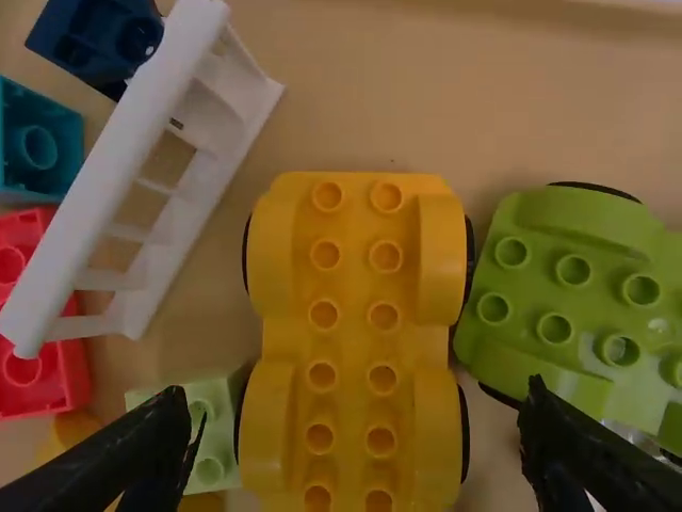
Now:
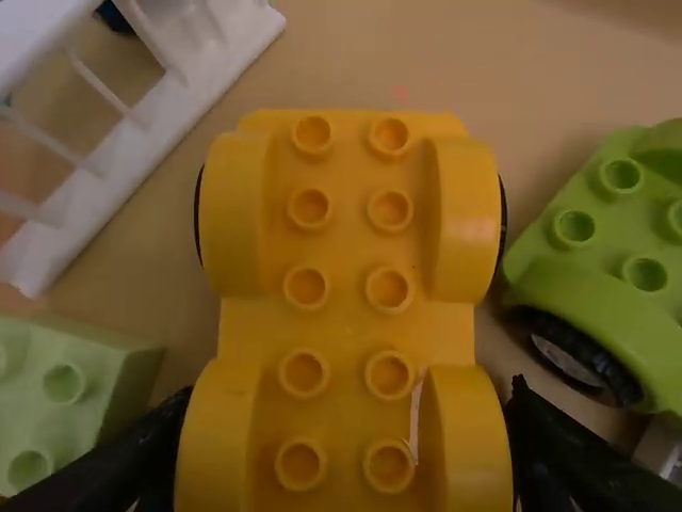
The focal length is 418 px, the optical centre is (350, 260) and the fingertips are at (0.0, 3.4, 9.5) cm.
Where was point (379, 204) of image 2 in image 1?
[377, 252]
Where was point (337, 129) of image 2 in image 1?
[346, 193]
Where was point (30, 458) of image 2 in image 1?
[205, 462]
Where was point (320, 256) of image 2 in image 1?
[333, 292]
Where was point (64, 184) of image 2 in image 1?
[137, 256]
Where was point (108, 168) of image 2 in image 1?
[169, 236]
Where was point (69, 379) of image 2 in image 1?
[203, 407]
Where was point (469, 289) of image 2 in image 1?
[443, 315]
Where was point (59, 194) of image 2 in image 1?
[135, 265]
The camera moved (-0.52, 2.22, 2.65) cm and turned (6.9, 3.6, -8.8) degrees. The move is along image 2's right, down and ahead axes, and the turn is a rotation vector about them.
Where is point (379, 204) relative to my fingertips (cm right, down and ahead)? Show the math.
Same point in image 1: (377, 252)
Lens distortion: small
Corrected for the turn = (377, 252) rotated by (-6.9, -3.6, 8.8) degrees = (348, 304)
Parallax in y = 304 - 204 = 100 px
Pixels from centre = 304 - 260 = 44 px
Depth = (focal length * move down - pixels from centre * move ahead) / parallax = (418 * 2.22 - 44 * 2.65) / 100 = (927.96 - 116.6) / 100 = 811.36 / 100 = 8.1 cm
Right of the camera = (x - centre x) * depth / focal length = (379 - 350) * 8.1 / 418 = 0.6 cm
Down from the camera = (y - centre y) * depth / focal length = (204 - 260) * 8.1 / 418 = -1.1 cm
From the fingertips = (right, down, depth) - fingertips = (0.6, -1.1, 8.1) - (0.0, 3.4, 9.5) = (0.6, -4.5, -1.4) cm
Between the fingers? no
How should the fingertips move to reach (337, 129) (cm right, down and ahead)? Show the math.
Same point in image 1: (346, 193)
Lens distortion: small
Corrected for the turn = (346, 193) rotated by (-6.9, -3.6, 8.8) degrees = (326, 242)
Parallax in y = 242 - 129 = 113 px
Pixels from centre = 242 - 260 = -18 px
Depth = (focal length * move down - pixels from centre * move ahead) / parallax = (418 * 2.22 - (-18) * 2.65) / 113 = (927.96 - (-47.7)) / 113 = 975.66 / 113 = 8.6 cm
Right of the camera = (x - centre x) * depth / focal length = (337 - 350) * 8.6 / 418 = -0.3 cm
Down from the camera = (y - centre y) * depth / focal length = (129 - 260) * 8.6 / 418 = -2.7 cm
From the fingertips = (right, down, depth) - fingertips = (-0.3, -2.7, 8.6) - (0.0, 3.4, 9.5) = (-0.3, -6.1, -0.9) cm
Between the fingers? no
